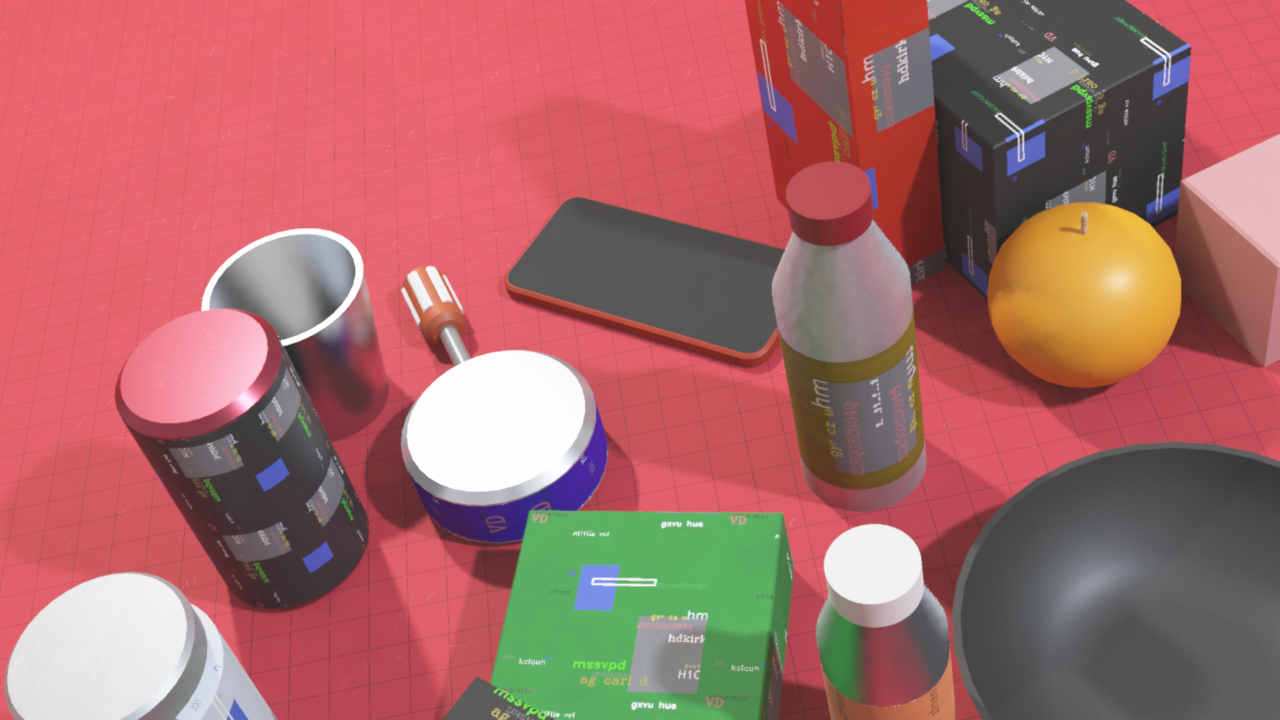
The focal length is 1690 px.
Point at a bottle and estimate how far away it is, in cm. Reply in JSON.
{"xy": [848, 344], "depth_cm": 61.6}
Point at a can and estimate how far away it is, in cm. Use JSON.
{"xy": [504, 444], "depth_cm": 70.4}
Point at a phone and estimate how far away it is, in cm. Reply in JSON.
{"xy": [653, 279], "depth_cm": 79.2}
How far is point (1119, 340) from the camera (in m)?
0.667
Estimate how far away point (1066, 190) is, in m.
0.719
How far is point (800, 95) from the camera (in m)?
0.730
